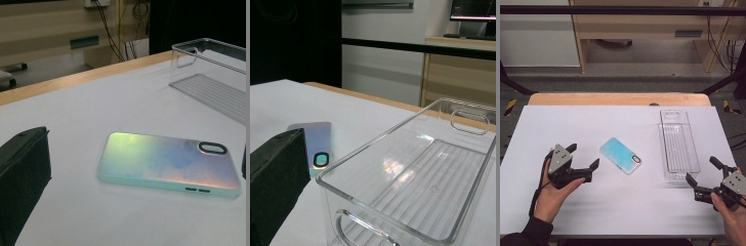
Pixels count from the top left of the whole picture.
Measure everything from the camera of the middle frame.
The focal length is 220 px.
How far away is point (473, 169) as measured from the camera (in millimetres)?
285

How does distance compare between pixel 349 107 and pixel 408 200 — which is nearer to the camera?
pixel 408 200

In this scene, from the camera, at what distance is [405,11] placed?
144.4 centimetres

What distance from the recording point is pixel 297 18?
1569 mm

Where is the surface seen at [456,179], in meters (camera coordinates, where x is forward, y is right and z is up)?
(0.265, 0.102, -0.070)

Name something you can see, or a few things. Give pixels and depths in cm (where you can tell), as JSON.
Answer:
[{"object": "phone case", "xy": [317, 140], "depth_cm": 34.4}, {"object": "clear tray", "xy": [419, 169]}]

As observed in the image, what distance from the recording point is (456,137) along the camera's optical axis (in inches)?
13.22

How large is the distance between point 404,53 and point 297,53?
76.5cm

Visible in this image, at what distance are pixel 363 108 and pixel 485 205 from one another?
1.080ft

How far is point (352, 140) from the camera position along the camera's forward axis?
364mm

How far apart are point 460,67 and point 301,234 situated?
4.633ft

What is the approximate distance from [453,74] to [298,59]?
3.607 ft

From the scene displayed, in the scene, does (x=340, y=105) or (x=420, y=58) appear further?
(x=420, y=58)

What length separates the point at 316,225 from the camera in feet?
0.678

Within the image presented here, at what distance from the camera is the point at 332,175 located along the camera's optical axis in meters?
0.168

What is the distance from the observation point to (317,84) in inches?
30.72

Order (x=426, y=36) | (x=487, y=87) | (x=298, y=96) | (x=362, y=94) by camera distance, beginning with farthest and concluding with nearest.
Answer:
(x=426, y=36) > (x=487, y=87) > (x=362, y=94) > (x=298, y=96)

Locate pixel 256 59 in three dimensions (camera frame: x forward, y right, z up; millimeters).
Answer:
(1428, -716, 391)
